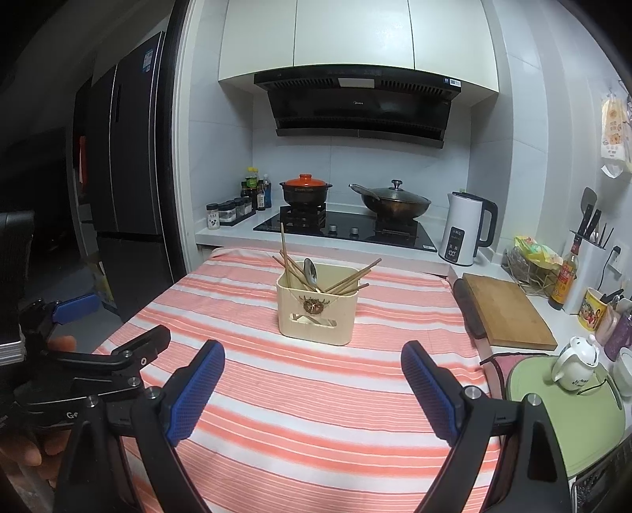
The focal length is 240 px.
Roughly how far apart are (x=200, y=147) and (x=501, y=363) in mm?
1169

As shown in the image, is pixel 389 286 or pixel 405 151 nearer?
pixel 389 286

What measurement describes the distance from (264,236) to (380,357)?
2.018 feet

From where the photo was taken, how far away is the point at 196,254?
957mm

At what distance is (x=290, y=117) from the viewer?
3.261ft

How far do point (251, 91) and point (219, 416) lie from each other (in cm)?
139.4

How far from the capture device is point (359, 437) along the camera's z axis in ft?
0.950

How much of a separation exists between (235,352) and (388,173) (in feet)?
3.616

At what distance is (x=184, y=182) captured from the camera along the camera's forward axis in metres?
0.803

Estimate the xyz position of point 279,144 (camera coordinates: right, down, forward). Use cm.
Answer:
(-17.4, -70.3, 118.5)

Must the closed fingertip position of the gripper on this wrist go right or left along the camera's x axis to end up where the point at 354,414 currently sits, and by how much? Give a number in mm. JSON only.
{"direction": "right", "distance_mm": 65}

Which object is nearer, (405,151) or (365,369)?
(365,369)

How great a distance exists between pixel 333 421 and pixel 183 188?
0.908m

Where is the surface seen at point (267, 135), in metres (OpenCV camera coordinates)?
(-0.247, -0.764, 1.175)

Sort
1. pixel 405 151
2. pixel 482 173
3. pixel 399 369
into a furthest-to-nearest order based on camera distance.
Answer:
pixel 405 151 > pixel 482 173 > pixel 399 369

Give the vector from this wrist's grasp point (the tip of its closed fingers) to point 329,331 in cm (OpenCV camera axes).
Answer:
(3.2, 7.5, 32.8)

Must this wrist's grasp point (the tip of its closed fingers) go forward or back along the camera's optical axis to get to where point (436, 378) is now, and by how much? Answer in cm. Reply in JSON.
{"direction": "back", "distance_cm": 4.4}

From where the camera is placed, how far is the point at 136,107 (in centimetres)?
65.7

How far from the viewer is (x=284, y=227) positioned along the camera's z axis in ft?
3.178

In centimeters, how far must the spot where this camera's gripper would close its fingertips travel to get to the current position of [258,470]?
25.9

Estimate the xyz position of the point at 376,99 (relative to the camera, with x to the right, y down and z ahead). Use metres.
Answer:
(0.285, -0.764, 0.842)

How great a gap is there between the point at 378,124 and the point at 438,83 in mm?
382

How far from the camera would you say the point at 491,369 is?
0.330 metres

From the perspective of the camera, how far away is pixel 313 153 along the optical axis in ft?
3.847

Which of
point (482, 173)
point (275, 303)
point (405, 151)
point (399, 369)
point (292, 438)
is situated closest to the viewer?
point (292, 438)

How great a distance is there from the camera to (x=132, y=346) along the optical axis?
0.115 metres

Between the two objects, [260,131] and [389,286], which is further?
[260,131]
